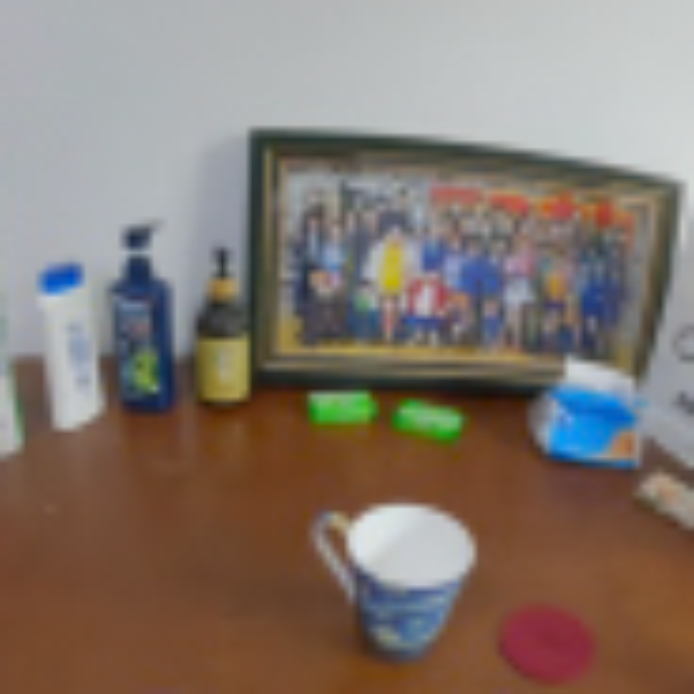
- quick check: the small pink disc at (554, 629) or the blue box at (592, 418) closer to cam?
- the small pink disc
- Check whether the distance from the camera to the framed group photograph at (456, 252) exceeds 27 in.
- yes
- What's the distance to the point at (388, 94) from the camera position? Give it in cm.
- ~85.3 cm
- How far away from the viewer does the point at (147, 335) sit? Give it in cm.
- ~77.8 cm
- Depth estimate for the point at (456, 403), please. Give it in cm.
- ~90.8 cm
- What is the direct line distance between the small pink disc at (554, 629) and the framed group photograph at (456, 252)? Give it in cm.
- ~51.8 cm
